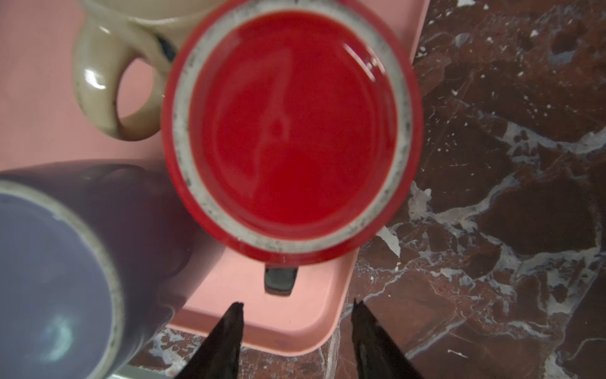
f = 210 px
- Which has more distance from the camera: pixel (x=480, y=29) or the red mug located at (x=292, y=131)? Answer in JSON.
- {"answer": "pixel (x=480, y=29)"}
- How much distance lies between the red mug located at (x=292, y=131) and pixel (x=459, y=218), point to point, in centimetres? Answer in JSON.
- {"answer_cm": 15.6}
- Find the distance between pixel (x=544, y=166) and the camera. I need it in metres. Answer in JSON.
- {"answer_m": 0.152}
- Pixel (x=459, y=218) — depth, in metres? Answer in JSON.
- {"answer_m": 0.156}
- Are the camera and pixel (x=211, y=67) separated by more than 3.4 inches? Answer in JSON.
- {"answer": false}
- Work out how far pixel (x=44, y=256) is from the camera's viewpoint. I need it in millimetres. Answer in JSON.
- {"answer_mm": 64}
